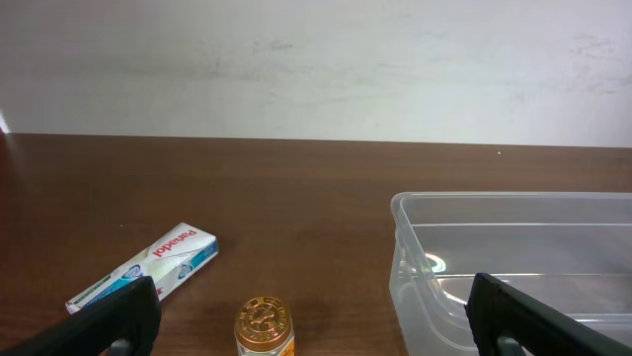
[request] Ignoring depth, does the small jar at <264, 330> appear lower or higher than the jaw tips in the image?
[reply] In the image, the small jar at <264, 330> appears lower than the jaw tips.
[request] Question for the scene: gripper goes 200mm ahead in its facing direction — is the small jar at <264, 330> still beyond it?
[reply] no
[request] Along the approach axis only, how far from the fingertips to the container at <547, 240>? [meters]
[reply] 0.185m.
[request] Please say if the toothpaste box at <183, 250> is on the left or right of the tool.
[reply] My answer: left.
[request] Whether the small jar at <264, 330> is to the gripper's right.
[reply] no
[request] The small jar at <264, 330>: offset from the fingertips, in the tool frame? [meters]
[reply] It's 0.036m left, 0.116m down and 0.079m forward.
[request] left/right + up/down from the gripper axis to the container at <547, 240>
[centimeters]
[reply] You'd move 22.8cm right and 12.1cm down.
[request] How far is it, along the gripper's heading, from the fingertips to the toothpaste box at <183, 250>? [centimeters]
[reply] Around 17.9cm to go.
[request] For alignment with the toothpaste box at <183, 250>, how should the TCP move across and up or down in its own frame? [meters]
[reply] It's 0.132m left and 0.129m down.
